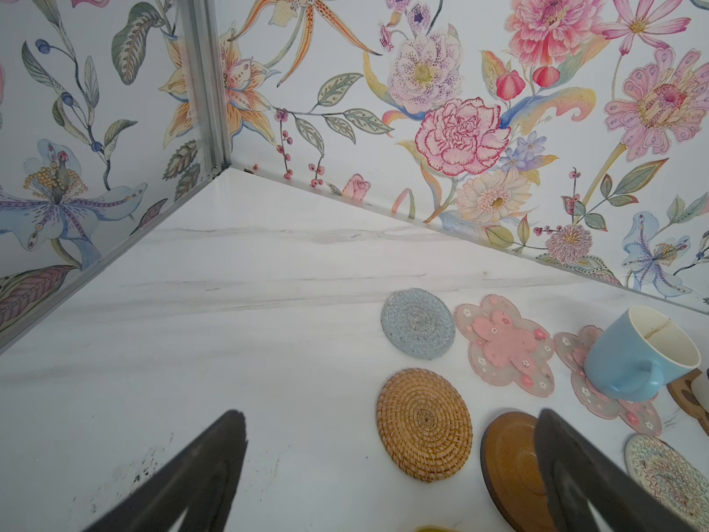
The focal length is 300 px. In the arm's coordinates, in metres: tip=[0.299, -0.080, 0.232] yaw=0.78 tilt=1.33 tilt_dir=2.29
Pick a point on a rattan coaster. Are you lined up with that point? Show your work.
Rattan coaster: at (422, 424)
Where the gripper would land if lowered straight down: below the image
Gap right in the image ≈ 0.091 m
Gap up in the image ≈ 0.095 m
Image right, in the arm's axes = (cos(yaw), sin(yaw)) = (cos(0.78), sin(0.78)) = (0.711, 0.703)
Image up, in the arm's axes = (-sin(yaw), cos(yaw)) = (-0.703, 0.711)
Move = gap right × image right + gap up × image up = 0.091 × (0.711, 0.703) + 0.095 × (-0.703, 0.711) = (-0.002, 0.132) m
New position = tip + move = (0.299, -0.080) + (-0.002, 0.132) = (0.297, 0.052) m
Length of the move = √((-0.002)² + 0.132²) = 0.132 m
Lined up (within 0.02 m)? 0.132 ≥ 0.02, so no
